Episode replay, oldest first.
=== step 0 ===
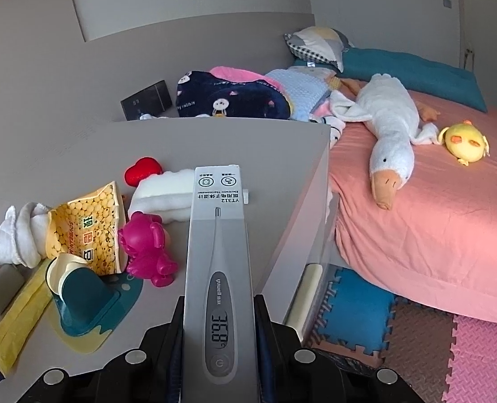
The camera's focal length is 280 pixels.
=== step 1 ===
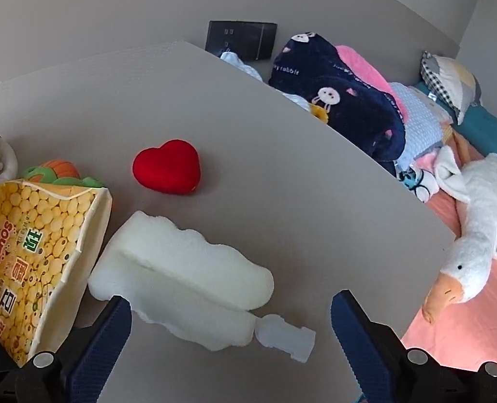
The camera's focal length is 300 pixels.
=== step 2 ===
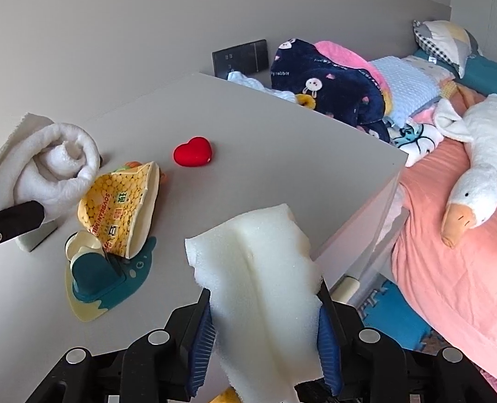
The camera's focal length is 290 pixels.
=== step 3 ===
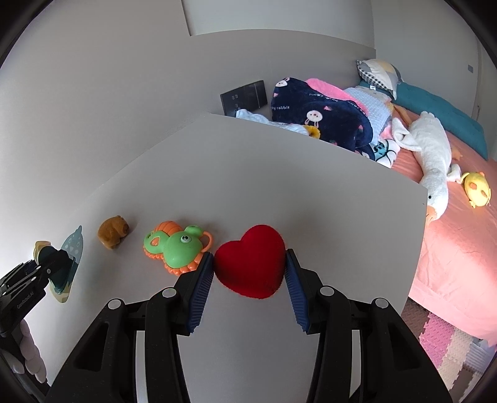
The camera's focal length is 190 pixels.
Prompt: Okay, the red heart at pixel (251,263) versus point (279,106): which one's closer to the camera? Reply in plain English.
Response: From the camera's viewpoint, the closer of the red heart at pixel (251,263) and point (279,106) is the red heart at pixel (251,263).

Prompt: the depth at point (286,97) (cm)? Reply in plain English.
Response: Point (286,97) sits 46.8 centimeters from the camera.

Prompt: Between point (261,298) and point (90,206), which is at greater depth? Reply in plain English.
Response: From the camera's viewpoint, the farther of point (261,298) and point (90,206) is point (90,206).

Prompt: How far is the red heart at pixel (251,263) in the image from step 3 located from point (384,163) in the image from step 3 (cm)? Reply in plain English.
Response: A straight line from the red heart at pixel (251,263) in the image from step 3 to point (384,163) in the image from step 3 would be 67.4 centimeters long.

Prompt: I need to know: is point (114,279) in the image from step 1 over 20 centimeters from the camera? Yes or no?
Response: no

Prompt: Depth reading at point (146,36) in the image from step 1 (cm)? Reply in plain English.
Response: From where the picture was taken, point (146,36) in the image from step 1 is about 40.2 centimeters away.

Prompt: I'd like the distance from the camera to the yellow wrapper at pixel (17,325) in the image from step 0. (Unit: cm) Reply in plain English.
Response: Looking through the camera, the yellow wrapper at pixel (17,325) in the image from step 0 is about 15.4 centimeters away.

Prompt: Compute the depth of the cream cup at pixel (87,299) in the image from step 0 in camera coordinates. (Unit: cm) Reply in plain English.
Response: The depth at the cream cup at pixel (87,299) in the image from step 0 is 17.1 centimeters.

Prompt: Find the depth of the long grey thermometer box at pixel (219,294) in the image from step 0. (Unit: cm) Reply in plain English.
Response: The estimated depth of the long grey thermometer box at pixel (219,294) in the image from step 0 from the camera is 10.5 centimeters.

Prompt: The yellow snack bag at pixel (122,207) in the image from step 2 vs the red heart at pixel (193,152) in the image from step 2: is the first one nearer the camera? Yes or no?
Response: yes

